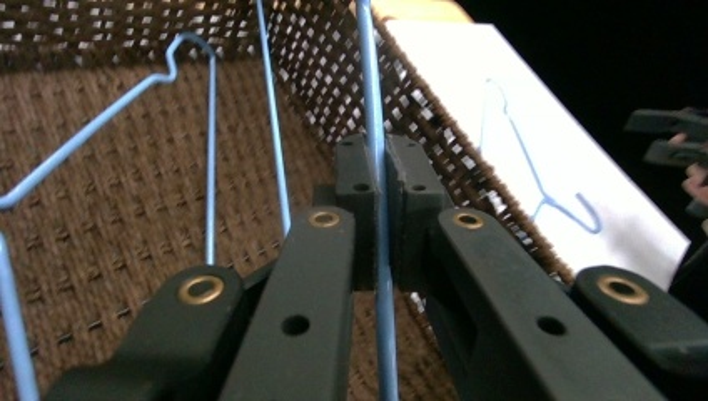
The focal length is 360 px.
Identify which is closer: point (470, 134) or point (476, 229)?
point (476, 229)

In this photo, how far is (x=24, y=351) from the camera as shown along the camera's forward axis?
16.2 cm

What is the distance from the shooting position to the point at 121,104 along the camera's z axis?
9.49 inches

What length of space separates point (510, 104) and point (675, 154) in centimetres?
22.6

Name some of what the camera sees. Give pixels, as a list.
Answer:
- blue wire hanger [373, 101]

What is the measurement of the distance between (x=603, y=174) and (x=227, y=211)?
583 mm

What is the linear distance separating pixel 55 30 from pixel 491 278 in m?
0.30

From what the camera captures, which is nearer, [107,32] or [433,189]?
[433,189]

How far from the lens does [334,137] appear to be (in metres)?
0.29

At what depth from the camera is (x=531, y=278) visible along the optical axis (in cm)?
6.3

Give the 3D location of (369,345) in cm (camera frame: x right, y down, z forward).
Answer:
(1.0, 9.5, 23.8)

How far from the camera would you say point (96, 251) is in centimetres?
19.6

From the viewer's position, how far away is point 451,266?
0.07 metres

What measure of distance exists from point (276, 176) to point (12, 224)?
151 mm

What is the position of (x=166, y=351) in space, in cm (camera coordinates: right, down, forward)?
(-2.7, 2.1, 5.1)

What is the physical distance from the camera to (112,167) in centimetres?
22.3

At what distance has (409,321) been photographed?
26.2 centimetres
